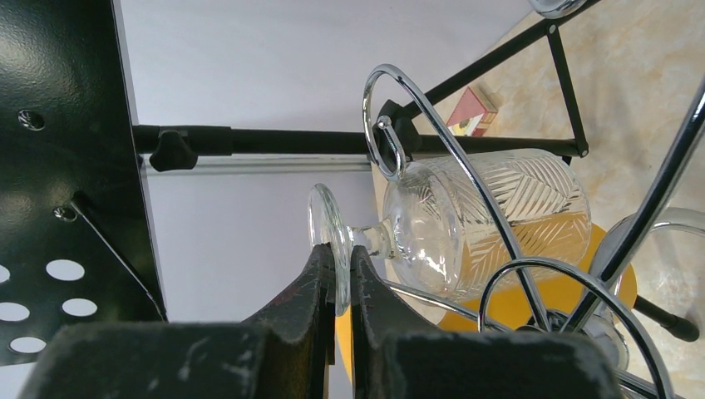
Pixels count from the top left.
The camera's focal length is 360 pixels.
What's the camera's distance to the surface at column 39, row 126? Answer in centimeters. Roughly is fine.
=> 19
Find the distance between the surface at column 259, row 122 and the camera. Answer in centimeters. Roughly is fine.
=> 73
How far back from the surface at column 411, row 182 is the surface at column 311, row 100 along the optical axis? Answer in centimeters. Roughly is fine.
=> 51
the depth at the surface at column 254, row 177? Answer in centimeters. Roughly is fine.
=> 92
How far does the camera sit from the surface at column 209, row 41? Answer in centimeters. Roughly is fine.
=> 48
